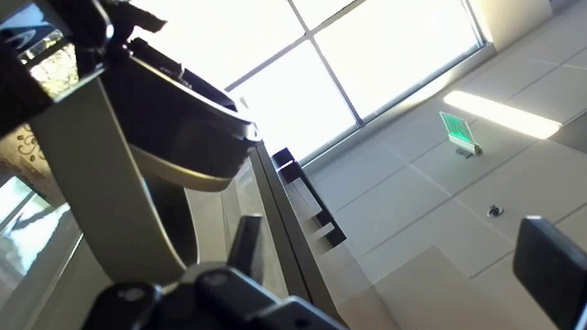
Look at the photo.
Which is nearer to us in this shot, the lid at <189, 122> or the surface at <454, 88>?
lid at <189, 122>

For this image, determine the depth of the surface at <100, 248>. Give it in feet. Just the number.
0.7

The surface at <524, 297> is further than the surface at <92, 270> by how much in feet? Just the number.
3.6

How far is the surface at <173, 151> from me, looking through this camera in feet? Just the number.
0.7

Give me the depth of the surface at <425, 177>. Give it in feet. Just the number.
10.1

depth from camera for the surface at <439, 155>
Give it in feet. Just the number.
10.5

distance from the lid at <189, 122> to the surface at <425, 177> in feet? Just the number.
9.8

